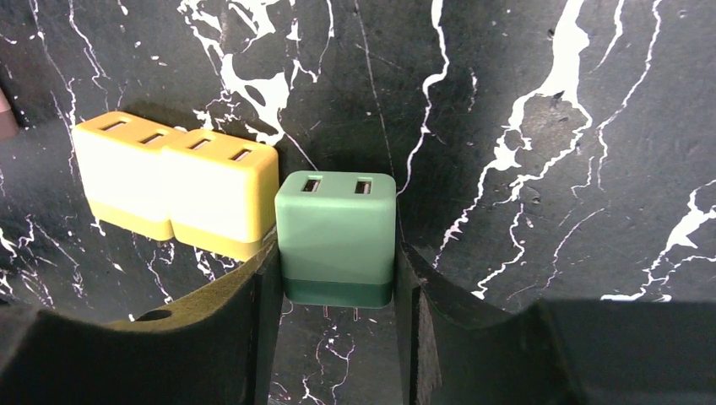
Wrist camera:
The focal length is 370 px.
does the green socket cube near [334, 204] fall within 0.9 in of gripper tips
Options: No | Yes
No
